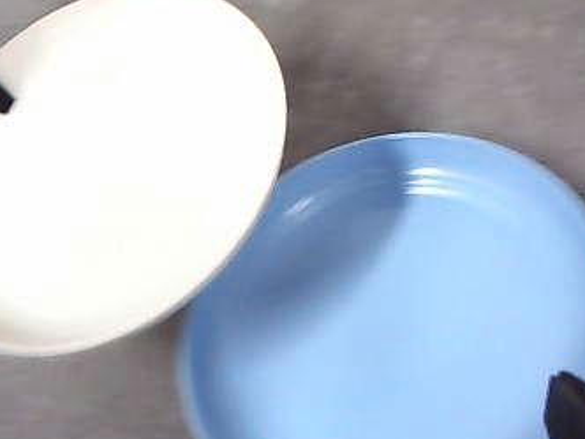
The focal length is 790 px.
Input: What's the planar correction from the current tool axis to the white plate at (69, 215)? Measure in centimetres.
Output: 9.1 cm to the left, 7.2 cm down.
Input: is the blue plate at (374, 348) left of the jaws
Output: No.
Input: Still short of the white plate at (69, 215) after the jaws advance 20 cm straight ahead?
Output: Yes.
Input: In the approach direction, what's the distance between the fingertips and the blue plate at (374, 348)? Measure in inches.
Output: 8.7 in.
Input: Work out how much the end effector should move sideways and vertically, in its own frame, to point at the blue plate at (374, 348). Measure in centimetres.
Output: 5.6 cm to the right, 12.5 cm down.
